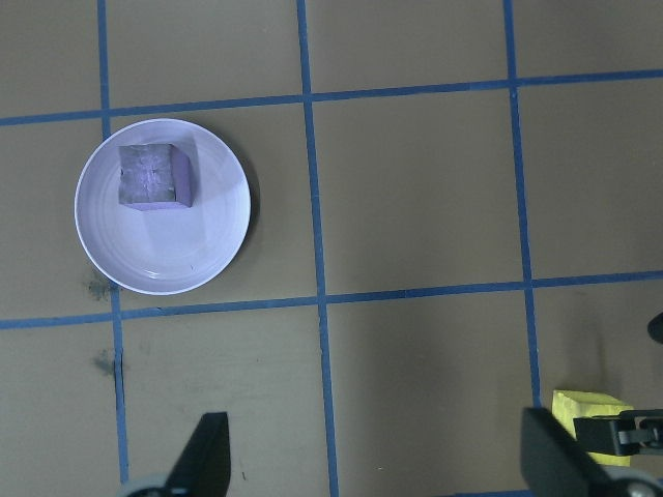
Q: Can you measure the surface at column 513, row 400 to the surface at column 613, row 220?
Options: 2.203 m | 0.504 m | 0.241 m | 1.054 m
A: 0.241 m
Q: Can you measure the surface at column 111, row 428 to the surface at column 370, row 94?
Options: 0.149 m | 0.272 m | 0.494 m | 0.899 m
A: 0.494 m
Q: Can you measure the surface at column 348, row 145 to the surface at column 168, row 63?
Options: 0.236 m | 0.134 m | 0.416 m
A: 0.236 m
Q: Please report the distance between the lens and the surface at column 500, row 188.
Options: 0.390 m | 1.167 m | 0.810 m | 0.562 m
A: 0.562 m
